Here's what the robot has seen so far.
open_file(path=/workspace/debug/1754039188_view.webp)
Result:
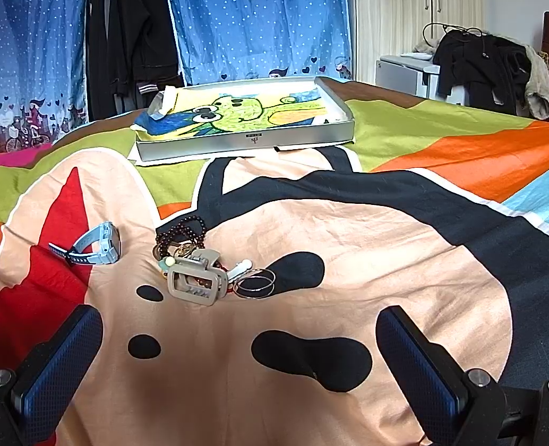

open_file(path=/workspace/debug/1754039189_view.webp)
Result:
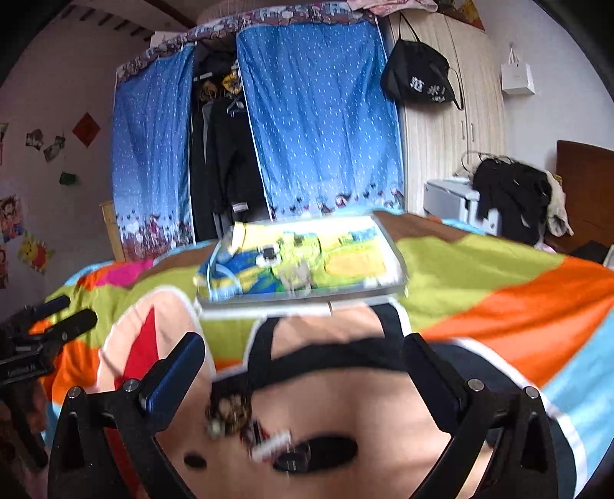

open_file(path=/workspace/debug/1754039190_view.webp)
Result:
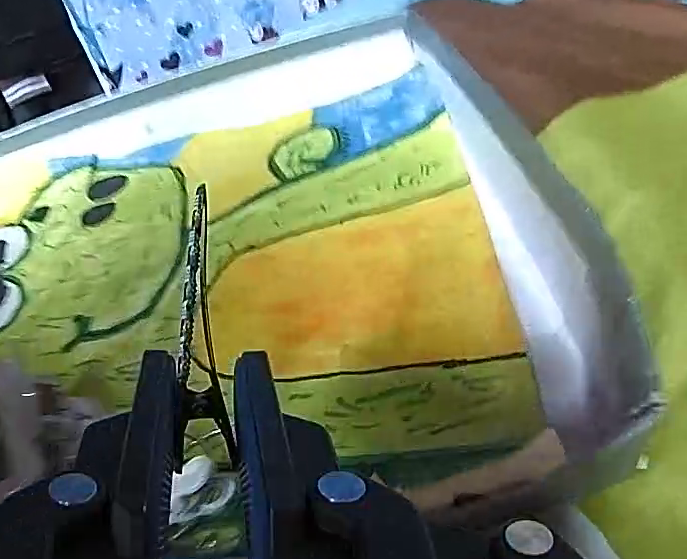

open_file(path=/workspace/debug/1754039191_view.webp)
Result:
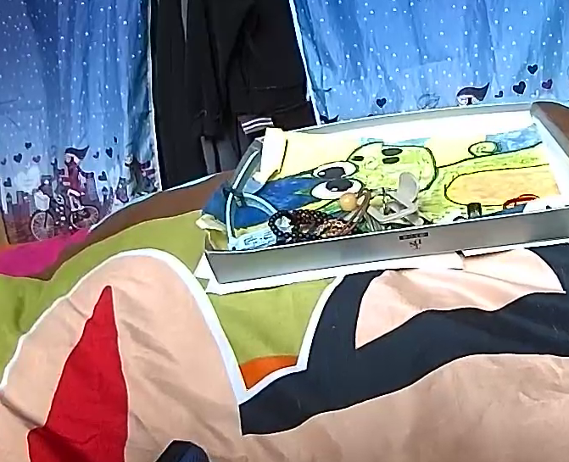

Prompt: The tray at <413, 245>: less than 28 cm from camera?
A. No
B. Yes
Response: A

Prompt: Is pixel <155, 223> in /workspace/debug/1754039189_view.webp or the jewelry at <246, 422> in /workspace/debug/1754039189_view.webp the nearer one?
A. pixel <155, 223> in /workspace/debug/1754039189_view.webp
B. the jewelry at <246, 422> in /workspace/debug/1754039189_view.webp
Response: B

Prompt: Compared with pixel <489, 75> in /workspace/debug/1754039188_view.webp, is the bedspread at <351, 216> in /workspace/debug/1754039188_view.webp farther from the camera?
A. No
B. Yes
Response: A

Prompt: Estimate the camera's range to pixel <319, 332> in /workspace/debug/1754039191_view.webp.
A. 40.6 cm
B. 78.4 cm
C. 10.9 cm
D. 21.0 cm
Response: A

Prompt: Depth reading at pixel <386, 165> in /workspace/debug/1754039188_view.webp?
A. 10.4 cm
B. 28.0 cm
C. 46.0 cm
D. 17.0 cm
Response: C

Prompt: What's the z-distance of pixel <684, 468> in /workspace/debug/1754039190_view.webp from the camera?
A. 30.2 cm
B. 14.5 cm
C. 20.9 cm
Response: B

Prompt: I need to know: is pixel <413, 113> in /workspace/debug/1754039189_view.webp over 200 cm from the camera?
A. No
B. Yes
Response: A

